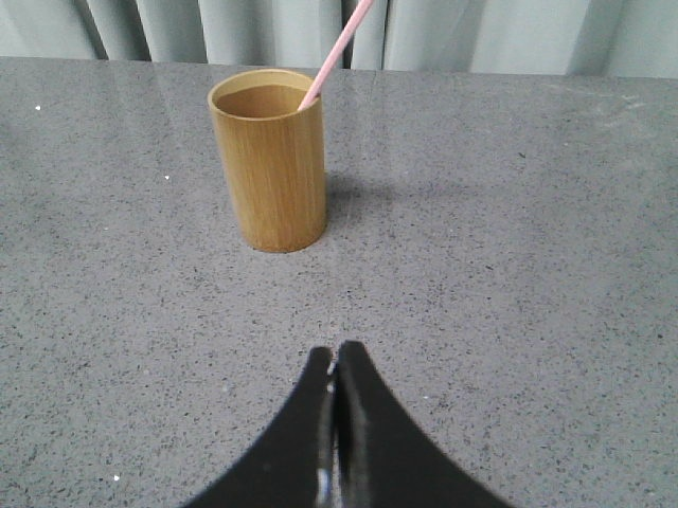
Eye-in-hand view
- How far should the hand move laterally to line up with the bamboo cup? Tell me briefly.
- 51 millimeters to the left, approximately.
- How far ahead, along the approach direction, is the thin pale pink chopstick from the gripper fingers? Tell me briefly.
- 272 millimeters more.
